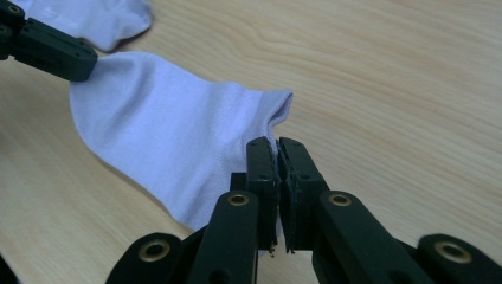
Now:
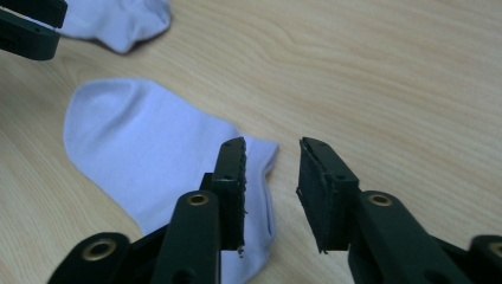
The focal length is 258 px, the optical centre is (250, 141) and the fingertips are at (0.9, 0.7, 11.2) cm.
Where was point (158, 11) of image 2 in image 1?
[140, 11]
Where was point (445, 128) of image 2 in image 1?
[388, 113]
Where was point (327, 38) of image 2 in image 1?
[292, 35]
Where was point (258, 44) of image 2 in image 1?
[230, 41]
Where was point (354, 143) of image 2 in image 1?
[309, 127]
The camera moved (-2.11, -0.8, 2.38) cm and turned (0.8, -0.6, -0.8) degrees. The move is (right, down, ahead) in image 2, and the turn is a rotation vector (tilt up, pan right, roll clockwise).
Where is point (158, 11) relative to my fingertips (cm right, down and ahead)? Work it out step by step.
Same point in image 1: (140, 11)
Lens distortion: small
Corrected for the turn = (140, 11) rotated by (-0.8, 0.6, 0.8) degrees = (146, 15)
Parallax in x = 146 − 158 = -12 px
Pixels from centre = 146 − 250 = -104 px
Depth = (focal length × move right − pixels from centre × move ahead) ÷ parallax = (258 × (-2.11) − (-104) × 2.38) ÷ (-12) = (-544.38 − (-247.52)) ÷ (-12) = -296.86 ÷ (-12) = 24.7 cm
Right of the camera ≈ -8.9 cm
Down from the camera ≈ -12.6 cm
Offset = (right, down, depth) − fingertips = (-8.9, -12.6, 24.7) − (0.9, 0.7, 11.2) = (-9.8, -13.3, 13.5) cm
Would closing now pinch that exact spot? no
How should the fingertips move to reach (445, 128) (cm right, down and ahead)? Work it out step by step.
Same point in image 1: (388, 113)
Lens distortion: small
Corrected for the turn = (388, 113) rotated by (-0.8, 0.6, 0.8) degrees = (392, 118)
Parallax in x = 392 − 445 = -53 px
Pixels from centre = 392 − 250 = 142 px
Depth = (focal length × move right − pixels from centre × move ahead) ÷ parallax = (258 × (-2.11) − 142 × 2.38) ÷ (-53) = (-544.38 − 337.96) ÷ (-53) = -882.34 ÷ (-53) = 16.6 cm
Right of the camera ≈ 12.7 cm
Down from the camera ≈ -0.9 cm
Offset = (right, down, depth) − fingertips = (12.7, -0.9, 16.6) − (0.9, 0.7, 11.2) = (11.8, -1.6, 5.4) cm
Would closing now pinch that exact spot? no
